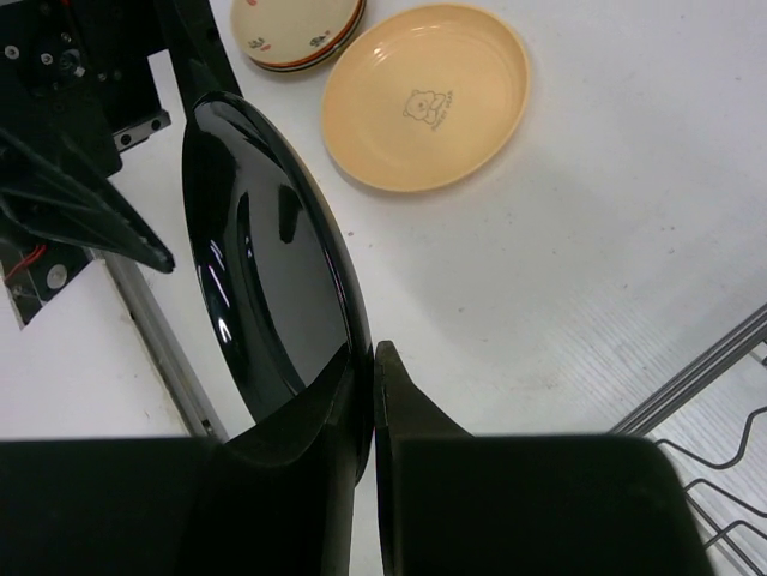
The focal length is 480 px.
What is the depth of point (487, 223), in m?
0.413
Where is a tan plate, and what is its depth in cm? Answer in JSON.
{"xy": [424, 101], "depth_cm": 45.7}
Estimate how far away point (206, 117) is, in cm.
17.9
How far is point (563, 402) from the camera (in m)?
0.360
